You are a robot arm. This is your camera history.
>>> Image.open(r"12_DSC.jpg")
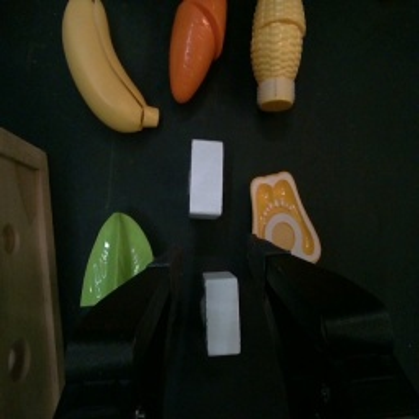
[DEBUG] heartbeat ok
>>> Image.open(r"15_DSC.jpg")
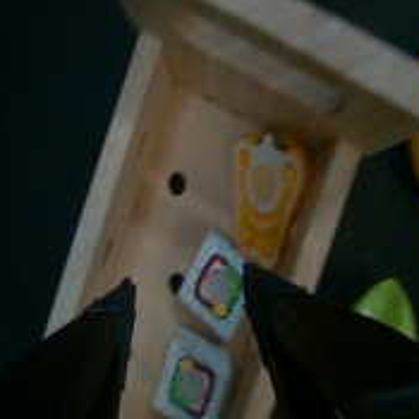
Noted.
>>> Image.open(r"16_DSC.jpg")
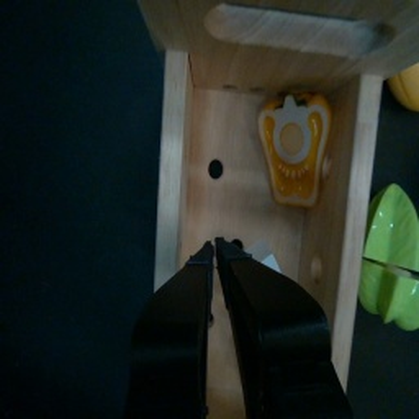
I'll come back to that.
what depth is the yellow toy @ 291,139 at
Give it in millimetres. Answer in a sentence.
The photo places the yellow toy @ 291,139 at a depth of 173 mm.
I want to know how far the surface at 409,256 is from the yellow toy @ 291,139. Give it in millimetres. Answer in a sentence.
Taking depth into account, the surface at 409,256 and the yellow toy @ 291,139 are 104 mm apart.
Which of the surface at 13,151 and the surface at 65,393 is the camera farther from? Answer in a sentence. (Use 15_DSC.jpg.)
Checking the surface at 13,151 against the surface at 65,393, the farther from the camera turns out to be the surface at 13,151.
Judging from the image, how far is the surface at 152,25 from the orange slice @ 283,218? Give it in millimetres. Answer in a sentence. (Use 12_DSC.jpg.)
The Euclidean distance from the surface at 152,25 to the orange slice @ 283,218 measures 151 mm.
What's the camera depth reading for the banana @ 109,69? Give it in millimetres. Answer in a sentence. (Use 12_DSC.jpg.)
The estimated depth of the banana @ 109,69 from the camera is 170 mm.
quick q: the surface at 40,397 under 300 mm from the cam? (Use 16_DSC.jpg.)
yes
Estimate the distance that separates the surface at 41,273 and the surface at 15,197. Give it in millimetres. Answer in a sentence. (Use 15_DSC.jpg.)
In the real scene, the surface at 41,273 and the surface at 15,197 are separated by 46 mm, point to point.
